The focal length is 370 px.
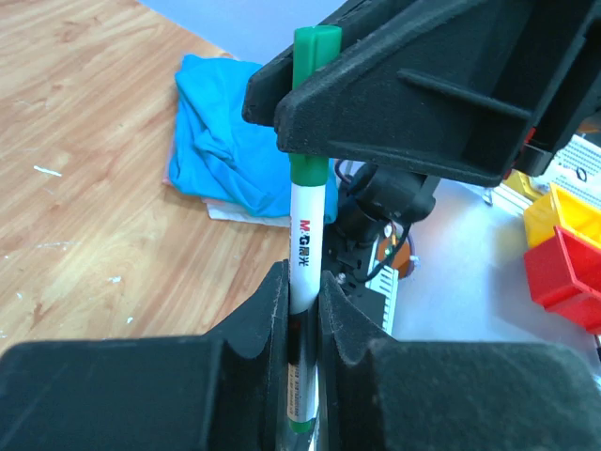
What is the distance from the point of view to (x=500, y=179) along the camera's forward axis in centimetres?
12.1

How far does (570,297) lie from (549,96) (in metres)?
0.572

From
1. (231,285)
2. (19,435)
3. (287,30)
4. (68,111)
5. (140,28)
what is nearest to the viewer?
(19,435)

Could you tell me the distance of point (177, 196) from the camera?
1.411 feet

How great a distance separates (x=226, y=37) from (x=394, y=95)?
675 millimetres

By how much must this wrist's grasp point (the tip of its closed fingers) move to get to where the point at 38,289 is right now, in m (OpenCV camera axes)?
(-0.234, 0.035, 0.168)

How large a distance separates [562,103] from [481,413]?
5.02 inches

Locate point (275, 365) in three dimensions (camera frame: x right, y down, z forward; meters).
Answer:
(-0.007, 0.031, 0.083)

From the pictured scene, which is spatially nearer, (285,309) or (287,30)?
(285,309)

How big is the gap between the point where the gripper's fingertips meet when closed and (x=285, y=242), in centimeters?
30.9

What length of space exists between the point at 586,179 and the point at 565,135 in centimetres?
120.4

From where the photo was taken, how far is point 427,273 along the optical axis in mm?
531

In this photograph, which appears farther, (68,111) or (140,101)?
(140,101)

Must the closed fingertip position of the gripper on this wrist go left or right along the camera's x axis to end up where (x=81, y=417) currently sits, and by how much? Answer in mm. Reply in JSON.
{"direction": "left", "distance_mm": 18}

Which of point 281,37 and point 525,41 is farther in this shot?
point 281,37

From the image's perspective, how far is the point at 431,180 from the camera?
1.295 feet

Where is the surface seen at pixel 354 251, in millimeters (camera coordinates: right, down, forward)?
(63, 29, 478)

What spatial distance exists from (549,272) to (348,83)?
0.633 meters

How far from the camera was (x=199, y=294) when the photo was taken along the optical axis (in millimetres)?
375

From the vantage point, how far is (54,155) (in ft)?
1.294

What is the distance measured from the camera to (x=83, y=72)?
0.475 meters

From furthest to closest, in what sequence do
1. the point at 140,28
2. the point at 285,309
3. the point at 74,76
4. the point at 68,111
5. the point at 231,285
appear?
the point at 140,28 > the point at 74,76 > the point at 68,111 > the point at 231,285 > the point at 285,309

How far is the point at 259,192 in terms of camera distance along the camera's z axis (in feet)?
1.369

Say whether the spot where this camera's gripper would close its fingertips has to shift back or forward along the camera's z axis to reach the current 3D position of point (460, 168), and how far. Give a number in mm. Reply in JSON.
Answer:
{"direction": "back", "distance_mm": 32}

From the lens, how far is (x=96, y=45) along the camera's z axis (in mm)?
513

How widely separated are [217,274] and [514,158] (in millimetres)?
330

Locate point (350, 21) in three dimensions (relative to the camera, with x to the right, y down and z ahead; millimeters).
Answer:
(12, -57, 100)
